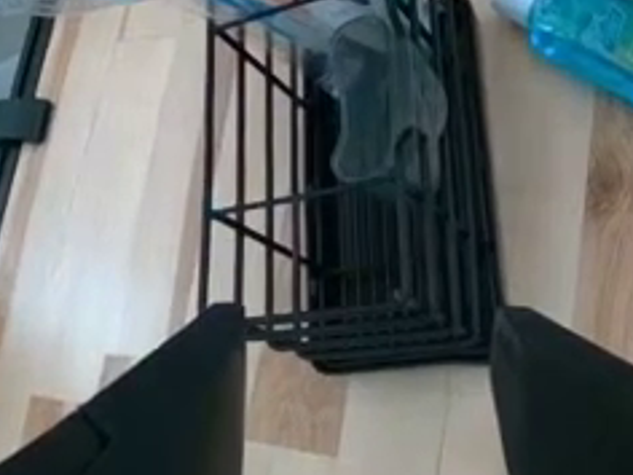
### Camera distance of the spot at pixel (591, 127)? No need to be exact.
Estimated at 34 centimeters.

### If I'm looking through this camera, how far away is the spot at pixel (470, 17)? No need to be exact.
37 centimeters.

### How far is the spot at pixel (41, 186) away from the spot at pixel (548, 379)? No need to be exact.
It's about 44 centimeters.

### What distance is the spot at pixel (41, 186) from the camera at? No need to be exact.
The spot at pixel (41, 186) sits about 48 centimeters away.

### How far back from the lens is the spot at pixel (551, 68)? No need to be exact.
Looks like 36 centimeters.

